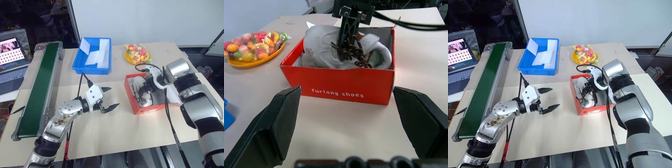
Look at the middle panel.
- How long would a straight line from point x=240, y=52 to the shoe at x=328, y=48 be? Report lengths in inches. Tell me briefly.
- The segment joining point x=240, y=52 and the shoe at x=328, y=48 has a length of 13.2 in.
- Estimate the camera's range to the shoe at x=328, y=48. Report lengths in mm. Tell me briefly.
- From where the picture was taken, the shoe at x=328, y=48 is about 243 mm away.
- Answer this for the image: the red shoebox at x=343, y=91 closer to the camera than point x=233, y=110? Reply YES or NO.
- YES
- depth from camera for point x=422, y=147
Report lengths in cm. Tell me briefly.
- The estimated depth of point x=422, y=147 from the camera is 7.0 cm.
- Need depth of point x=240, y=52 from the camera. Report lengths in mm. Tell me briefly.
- In camera coordinates, point x=240, y=52 has a depth of 423 mm.
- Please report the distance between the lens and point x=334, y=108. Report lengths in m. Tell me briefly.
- The distance between the lens and point x=334, y=108 is 0.260 m.
